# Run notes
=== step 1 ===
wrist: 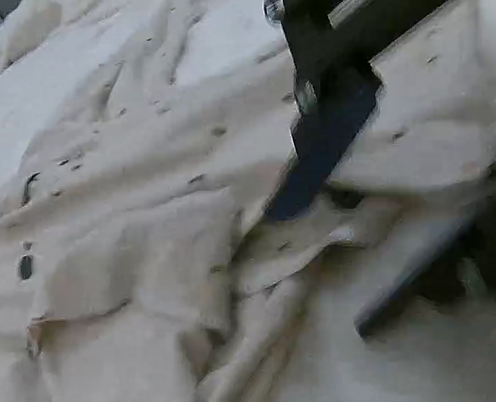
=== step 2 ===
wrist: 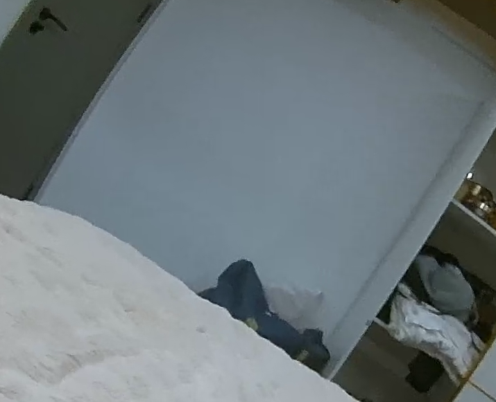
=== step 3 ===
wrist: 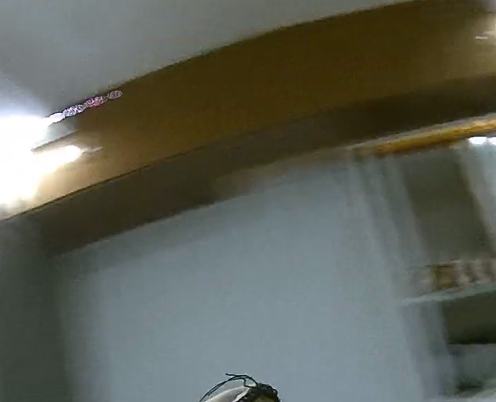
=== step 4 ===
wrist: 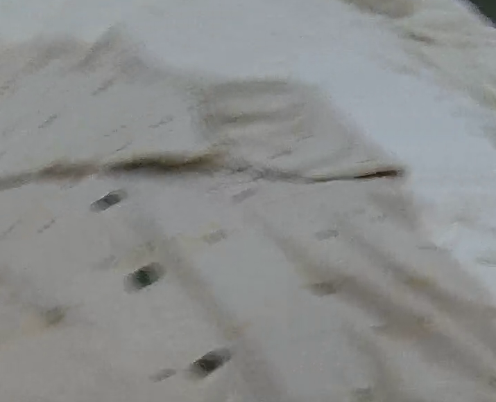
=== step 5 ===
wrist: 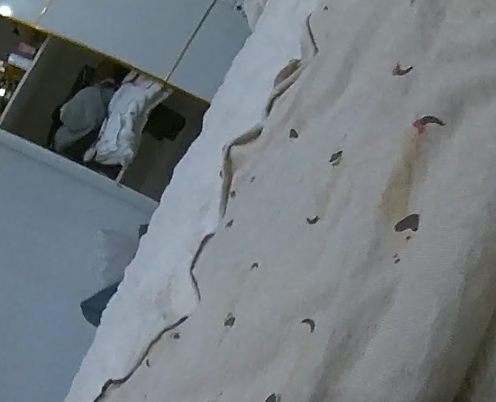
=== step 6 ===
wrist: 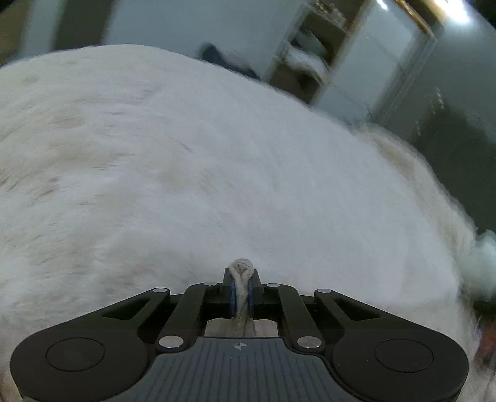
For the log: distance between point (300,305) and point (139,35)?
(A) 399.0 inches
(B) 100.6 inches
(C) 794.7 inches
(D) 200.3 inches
(B)
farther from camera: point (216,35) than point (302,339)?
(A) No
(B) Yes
(B)
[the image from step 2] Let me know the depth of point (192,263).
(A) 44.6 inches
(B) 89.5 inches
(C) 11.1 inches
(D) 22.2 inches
(B)
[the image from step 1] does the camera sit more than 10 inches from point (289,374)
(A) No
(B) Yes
(A)
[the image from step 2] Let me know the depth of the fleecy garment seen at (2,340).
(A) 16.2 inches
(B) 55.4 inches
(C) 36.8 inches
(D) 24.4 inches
(A)
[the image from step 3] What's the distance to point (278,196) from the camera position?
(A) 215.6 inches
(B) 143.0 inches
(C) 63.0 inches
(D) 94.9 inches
(D)
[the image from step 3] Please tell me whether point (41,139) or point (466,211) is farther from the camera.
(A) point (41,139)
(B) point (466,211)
(A)
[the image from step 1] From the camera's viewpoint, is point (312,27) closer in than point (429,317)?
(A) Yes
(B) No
(A)
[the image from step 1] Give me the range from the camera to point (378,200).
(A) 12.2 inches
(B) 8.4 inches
(B)
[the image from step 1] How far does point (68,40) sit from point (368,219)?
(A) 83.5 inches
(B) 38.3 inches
(B)
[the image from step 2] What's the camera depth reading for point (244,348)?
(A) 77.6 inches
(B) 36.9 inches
(B)
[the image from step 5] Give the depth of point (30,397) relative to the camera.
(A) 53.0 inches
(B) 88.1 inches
(B)
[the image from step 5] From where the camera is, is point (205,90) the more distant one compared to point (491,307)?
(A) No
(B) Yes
(B)
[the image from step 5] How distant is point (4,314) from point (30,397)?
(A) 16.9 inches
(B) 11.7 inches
(A)
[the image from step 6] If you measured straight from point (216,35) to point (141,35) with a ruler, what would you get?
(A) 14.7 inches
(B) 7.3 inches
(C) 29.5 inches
(C)
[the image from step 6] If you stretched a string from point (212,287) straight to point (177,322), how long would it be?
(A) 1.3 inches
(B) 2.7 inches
(A)
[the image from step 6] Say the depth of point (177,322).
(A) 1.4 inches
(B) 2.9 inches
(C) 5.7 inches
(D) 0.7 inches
(B)
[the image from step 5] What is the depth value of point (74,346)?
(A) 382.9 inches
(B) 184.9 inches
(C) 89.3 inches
(C)
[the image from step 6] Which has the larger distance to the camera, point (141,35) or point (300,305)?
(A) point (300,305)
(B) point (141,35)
(B)
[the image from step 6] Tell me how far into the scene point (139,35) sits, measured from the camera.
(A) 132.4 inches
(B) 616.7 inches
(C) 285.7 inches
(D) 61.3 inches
(D)
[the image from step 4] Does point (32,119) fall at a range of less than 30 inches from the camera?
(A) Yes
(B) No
(A)
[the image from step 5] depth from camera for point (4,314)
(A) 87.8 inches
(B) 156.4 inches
(A)
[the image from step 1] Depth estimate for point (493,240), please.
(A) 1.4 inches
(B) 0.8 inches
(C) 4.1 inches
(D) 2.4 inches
(C)
